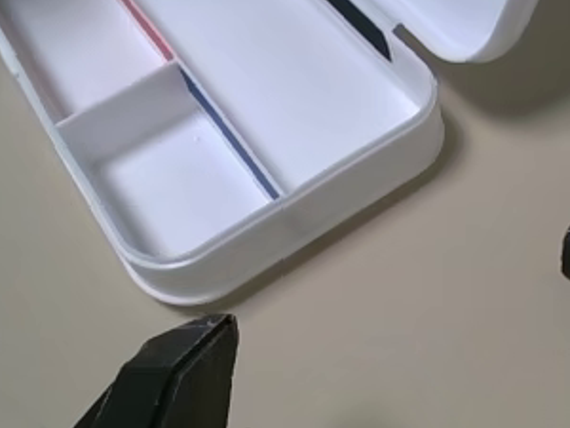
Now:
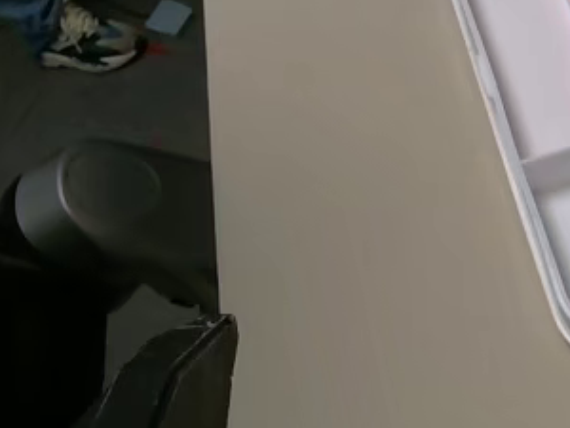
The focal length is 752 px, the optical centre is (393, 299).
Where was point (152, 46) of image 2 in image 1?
out of view
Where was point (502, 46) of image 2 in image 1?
[39, 36]
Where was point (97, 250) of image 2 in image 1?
out of view
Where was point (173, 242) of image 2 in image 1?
out of view
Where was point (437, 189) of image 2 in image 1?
out of view
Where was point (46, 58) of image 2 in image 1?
out of view
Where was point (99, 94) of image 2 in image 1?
out of view
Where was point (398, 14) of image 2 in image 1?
out of view
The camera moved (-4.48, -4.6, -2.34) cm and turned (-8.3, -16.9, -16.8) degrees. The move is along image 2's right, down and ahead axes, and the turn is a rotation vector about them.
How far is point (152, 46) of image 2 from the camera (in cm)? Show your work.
Match in image 1: out of view, so can't triangulate
Estimated depth: about 144.6 cm
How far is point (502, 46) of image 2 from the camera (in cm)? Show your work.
Match in image 1: (39, 36)
Lens distortion: small
With the camera's turn undone = (39, 36) rotated by (8.3, 16.9, 16.8) degrees = (369, -128)
Parallax in y = -128 - 46 = -174 px
Pixels from centre = -128 - 299 = -427 px
Depth = (focal length * move down - pixels from centre * move ahead) / parallax = (752 * (-4.6) - (-427) * (-2.34)) / (-174) = (-3459.2 - 999.18) / (-174) = -4458.38 / (-174) = 25.6 cm
